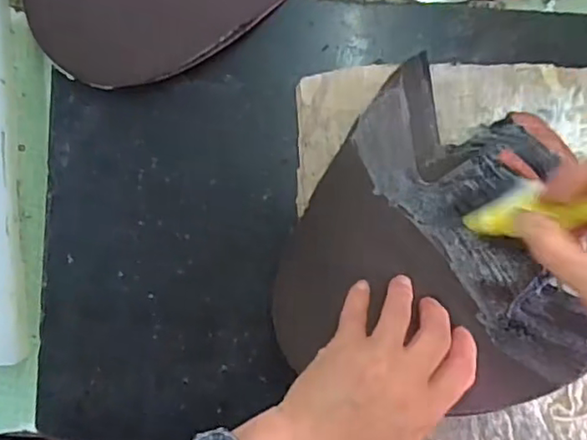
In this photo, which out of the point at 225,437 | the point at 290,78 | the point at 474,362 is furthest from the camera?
the point at 290,78

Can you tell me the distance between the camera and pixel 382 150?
0.38 metres

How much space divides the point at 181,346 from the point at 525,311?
8.78 inches

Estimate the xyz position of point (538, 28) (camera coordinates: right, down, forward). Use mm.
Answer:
(156, -122, 399)

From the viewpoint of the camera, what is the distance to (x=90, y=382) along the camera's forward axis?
0.40m

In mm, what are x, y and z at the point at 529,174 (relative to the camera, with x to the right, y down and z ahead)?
(143, -28, 375)

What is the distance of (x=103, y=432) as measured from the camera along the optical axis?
1.300 feet

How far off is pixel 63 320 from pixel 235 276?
0.12 metres

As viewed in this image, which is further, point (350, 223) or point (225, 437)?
point (350, 223)

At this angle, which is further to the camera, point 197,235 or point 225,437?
point 197,235

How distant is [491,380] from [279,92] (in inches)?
8.86

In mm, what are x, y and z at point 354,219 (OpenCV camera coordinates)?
(38, 0, 380)

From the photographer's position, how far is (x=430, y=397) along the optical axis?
32.9cm

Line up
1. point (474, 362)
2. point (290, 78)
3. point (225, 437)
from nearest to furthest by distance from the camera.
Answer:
1. point (225, 437)
2. point (474, 362)
3. point (290, 78)

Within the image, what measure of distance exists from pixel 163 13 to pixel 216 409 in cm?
26.4

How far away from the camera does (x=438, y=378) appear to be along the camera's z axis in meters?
0.34

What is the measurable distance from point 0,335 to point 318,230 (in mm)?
231

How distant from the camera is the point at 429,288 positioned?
38.3cm

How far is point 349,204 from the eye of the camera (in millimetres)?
380

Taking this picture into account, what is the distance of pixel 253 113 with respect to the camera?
1.295 feet

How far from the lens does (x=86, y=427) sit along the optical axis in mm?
395

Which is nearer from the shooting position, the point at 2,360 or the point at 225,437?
the point at 225,437

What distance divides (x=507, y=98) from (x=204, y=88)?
0.19 m
